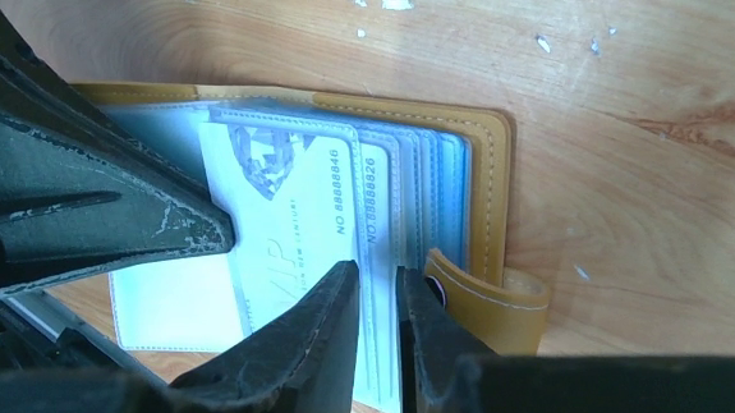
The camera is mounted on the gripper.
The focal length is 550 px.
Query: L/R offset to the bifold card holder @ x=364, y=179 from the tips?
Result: 3 millimetres left
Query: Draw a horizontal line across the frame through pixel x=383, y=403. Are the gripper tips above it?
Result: yes
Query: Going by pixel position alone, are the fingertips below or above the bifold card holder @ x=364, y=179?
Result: below
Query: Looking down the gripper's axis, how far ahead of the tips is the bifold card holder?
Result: 17 millimetres
